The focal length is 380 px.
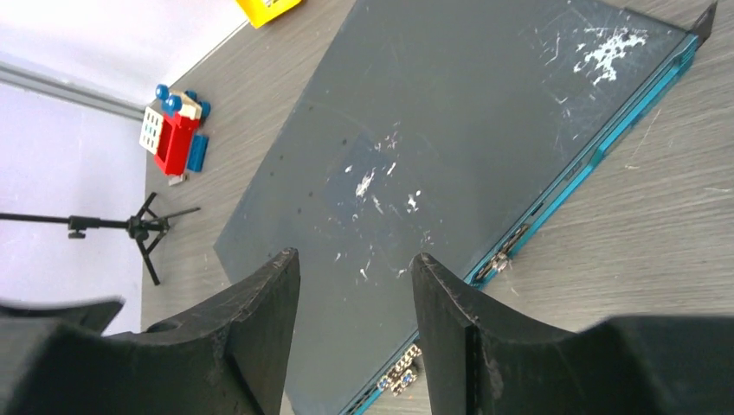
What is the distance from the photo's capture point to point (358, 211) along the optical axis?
36.1 cm

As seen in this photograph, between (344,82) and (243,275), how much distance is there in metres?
0.26

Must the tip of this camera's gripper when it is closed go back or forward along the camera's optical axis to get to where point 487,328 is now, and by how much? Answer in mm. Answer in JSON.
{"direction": "back", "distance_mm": 80}

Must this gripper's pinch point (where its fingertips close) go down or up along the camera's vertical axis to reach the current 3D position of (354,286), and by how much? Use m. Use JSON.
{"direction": "down", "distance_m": 0.052}

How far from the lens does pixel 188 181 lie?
67.3 centimetres

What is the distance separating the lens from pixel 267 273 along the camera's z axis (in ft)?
0.37

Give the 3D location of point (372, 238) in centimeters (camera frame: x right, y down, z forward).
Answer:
(0.9, 2.4, 34.7)

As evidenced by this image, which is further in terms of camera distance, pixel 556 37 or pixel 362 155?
pixel 362 155

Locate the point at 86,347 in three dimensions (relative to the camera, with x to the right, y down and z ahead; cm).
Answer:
(-2.8, 1.4, 3.8)

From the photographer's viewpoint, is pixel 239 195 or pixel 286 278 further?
pixel 239 195

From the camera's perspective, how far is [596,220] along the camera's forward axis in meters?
0.27

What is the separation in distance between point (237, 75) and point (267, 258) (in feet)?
1.11

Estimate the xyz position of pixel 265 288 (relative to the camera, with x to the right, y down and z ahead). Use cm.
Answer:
(-2.6, 2.0, 10.0)

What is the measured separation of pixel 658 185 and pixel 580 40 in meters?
0.11

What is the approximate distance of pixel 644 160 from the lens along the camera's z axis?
26.0cm

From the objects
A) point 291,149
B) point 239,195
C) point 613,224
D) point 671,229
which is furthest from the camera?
point 239,195

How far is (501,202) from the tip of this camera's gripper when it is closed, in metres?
0.17

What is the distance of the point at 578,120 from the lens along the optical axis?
0.25 meters

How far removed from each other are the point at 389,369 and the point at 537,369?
0.988ft

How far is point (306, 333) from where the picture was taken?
384 mm

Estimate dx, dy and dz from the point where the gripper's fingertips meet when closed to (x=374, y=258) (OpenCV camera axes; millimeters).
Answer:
(14, 24, 194)

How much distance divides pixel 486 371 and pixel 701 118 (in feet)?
0.94

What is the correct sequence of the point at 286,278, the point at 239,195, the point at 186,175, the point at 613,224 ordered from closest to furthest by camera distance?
the point at 286,278 → the point at 613,224 → the point at 239,195 → the point at 186,175

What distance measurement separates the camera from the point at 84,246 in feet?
2.43

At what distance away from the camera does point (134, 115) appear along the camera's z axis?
860 mm

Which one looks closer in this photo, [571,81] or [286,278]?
[286,278]

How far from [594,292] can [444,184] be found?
135 millimetres
